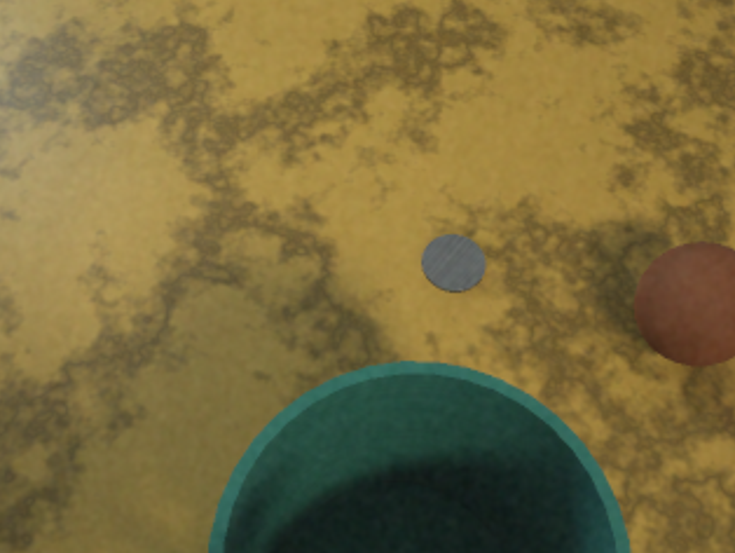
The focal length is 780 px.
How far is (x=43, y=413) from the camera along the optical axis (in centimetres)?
27.4

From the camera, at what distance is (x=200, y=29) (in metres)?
0.359

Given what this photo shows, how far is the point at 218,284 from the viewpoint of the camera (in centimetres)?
30.0

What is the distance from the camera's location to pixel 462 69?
0.354 m

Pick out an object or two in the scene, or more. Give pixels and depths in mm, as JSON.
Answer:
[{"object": "coin", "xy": [452, 263], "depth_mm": 305}, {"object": "ball", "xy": [701, 303], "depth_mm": 256}]

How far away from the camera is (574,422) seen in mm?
278

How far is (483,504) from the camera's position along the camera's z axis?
242 millimetres
